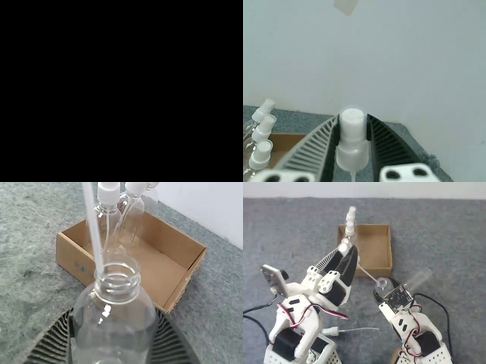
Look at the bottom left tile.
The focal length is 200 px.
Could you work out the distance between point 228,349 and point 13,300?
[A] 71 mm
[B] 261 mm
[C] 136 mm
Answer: [B] 261 mm
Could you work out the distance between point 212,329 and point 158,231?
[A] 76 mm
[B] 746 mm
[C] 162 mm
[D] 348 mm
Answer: [C] 162 mm
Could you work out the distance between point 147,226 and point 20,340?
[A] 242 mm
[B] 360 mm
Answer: [A] 242 mm
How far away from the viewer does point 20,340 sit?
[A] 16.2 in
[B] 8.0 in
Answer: [B] 8.0 in
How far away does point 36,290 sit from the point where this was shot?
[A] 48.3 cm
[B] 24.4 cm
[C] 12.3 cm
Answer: [B] 24.4 cm
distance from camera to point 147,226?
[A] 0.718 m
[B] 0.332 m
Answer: [B] 0.332 m
